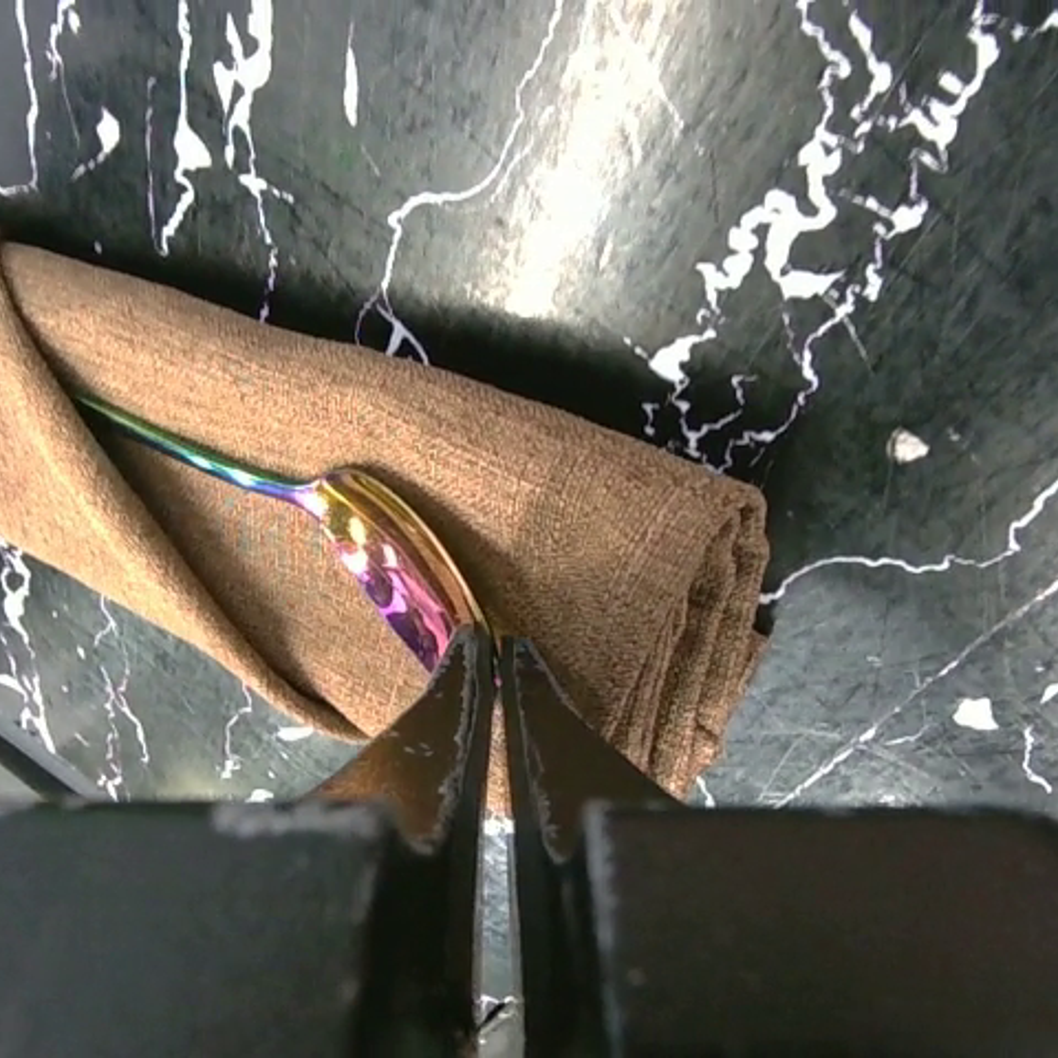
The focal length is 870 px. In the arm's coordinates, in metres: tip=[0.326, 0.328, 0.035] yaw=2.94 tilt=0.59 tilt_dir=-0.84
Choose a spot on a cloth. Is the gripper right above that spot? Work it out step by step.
Cloth: at (613, 552)
Where the gripper would land: (558, 580)
Offset right in the picture ≈ 0.021 m
Offset up in the picture ≈ 0.028 m
Picture right, in the arm's axes = (cos(yaw), sin(yaw)) = (cos(2.94), sin(2.94)) = (-0.980, 0.200)
Picture up, in the arm's axes = (-sin(yaw), cos(yaw)) = (-0.200, -0.980)
Move = offset right × picture right + offset up × picture up = 0.021 × (-0.980, 0.200) + 0.028 × (-0.200, -0.980) = (-0.026, -0.023) m
Target = tip + move = (0.326, 0.328) + (-0.026, -0.023) = (0.300, 0.305) m
Distance to move = √((-0.026)² + (-0.023)²) = 0.035 m
Lined up (within 0.02 m)? 0.035 ≥ 0.02, so no
